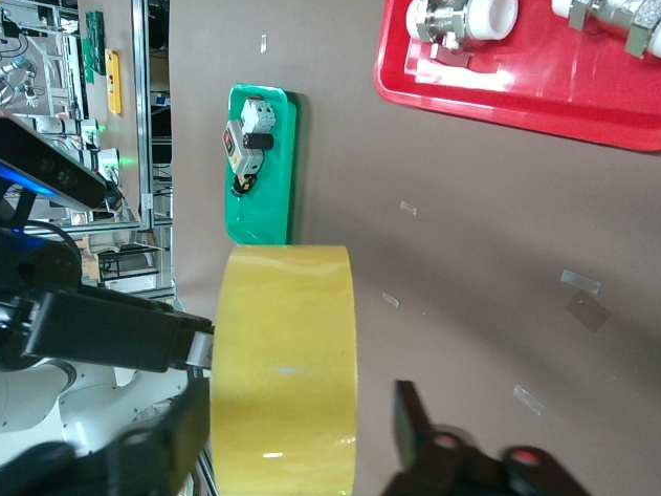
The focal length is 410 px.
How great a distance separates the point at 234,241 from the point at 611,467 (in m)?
0.853

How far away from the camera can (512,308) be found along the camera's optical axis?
0.398 meters

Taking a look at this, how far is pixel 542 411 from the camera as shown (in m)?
0.383

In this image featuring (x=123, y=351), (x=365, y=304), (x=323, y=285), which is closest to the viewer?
(x=323, y=285)

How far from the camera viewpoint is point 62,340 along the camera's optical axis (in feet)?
0.787

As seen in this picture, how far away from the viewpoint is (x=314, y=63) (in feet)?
2.090

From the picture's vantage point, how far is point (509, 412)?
0.412 m

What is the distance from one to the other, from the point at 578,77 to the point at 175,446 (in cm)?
37.2

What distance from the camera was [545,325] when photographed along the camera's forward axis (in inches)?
14.65

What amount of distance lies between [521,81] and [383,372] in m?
0.403

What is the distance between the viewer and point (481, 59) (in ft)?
1.285

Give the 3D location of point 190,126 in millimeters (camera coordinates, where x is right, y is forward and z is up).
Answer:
(-422, 1218, 366)

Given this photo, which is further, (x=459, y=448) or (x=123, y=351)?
(x=123, y=351)

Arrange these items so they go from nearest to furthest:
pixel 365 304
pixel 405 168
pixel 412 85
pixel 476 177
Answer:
pixel 476 177 < pixel 412 85 < pixel 405 168 < pixel 365 304

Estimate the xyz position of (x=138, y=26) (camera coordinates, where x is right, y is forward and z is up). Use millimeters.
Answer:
(-849, 1784, 980)

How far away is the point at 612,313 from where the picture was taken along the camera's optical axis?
1.064ft

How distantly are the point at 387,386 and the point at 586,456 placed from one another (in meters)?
0.264

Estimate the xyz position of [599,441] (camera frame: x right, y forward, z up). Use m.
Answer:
(0.231, 0.343, -0.166)

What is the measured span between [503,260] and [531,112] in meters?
0.140

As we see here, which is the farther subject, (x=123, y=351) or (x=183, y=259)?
(x=183, y=259)

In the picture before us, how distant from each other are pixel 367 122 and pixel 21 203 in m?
0.411

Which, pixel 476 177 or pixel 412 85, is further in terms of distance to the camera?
pixel 412 85

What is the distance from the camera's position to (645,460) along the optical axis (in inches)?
12.46
